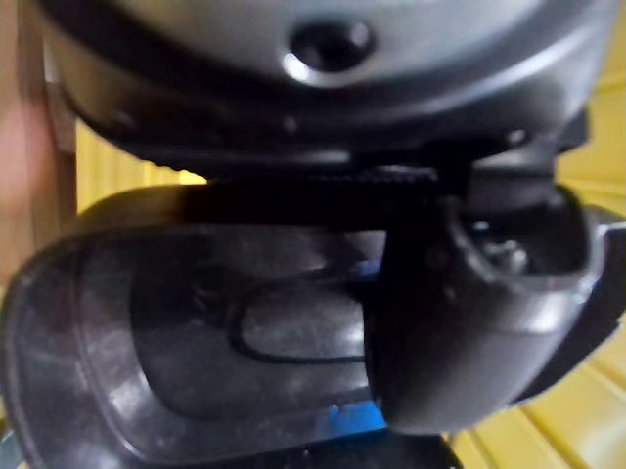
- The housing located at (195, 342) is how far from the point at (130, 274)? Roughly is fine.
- Straight line: 3 centimeters.
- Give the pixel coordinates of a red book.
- I don't see a red book.
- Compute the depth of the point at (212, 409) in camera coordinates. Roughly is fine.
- 11 centimeters, roughly.
